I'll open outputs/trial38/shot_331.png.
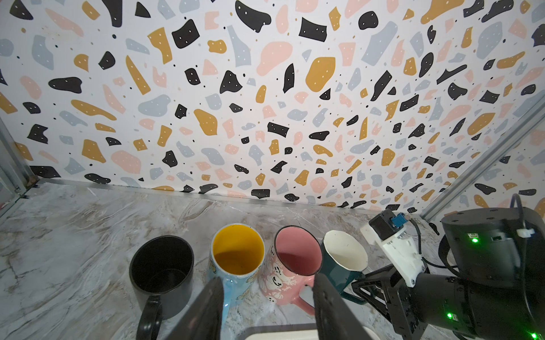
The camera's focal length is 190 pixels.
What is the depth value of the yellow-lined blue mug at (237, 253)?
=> 35.3cm
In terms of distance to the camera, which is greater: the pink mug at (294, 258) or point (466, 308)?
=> the pink mug at (294, 258)
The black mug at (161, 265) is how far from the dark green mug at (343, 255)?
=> 33.8cm
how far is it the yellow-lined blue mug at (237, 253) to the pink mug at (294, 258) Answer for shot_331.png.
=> 11.5cm
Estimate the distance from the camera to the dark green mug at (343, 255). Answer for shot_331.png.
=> 38.2cm
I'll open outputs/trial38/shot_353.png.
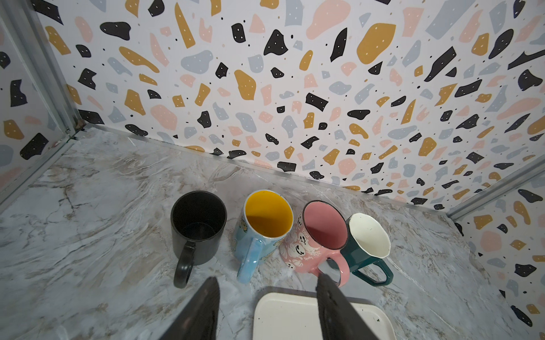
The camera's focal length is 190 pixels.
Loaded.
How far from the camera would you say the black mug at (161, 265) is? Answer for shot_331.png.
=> 32.6cm
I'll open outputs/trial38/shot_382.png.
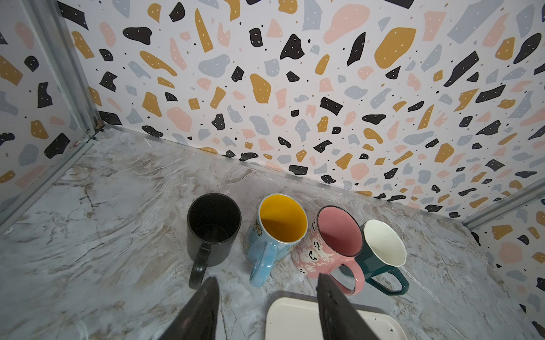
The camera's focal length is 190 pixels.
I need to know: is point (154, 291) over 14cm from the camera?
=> yes
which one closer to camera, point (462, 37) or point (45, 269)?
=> point (45, 269)
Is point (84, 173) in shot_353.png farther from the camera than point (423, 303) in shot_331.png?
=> yes
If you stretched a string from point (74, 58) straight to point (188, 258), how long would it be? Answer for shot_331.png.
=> 35.6cm
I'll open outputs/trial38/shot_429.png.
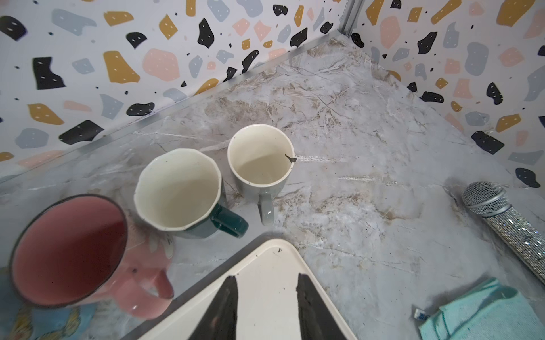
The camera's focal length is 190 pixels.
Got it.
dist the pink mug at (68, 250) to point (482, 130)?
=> 74.5cm
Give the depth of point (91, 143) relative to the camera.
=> 34.8cm
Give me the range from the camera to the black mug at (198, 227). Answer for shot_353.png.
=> 36.7cm
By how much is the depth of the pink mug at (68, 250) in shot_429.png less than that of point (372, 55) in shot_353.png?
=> 17.6cm
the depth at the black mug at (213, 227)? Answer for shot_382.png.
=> 37.3cm
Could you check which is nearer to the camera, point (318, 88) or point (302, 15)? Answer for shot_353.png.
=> point (302, 15)
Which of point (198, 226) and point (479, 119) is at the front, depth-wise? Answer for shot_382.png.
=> point (198, 226)
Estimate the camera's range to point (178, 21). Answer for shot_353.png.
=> 32.6cm
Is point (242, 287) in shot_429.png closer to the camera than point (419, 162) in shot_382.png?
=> yes
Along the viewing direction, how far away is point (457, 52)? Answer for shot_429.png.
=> 40.5cm
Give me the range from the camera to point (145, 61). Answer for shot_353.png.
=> 36.9cm
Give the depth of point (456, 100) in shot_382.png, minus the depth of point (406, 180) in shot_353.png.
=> -19.8cm
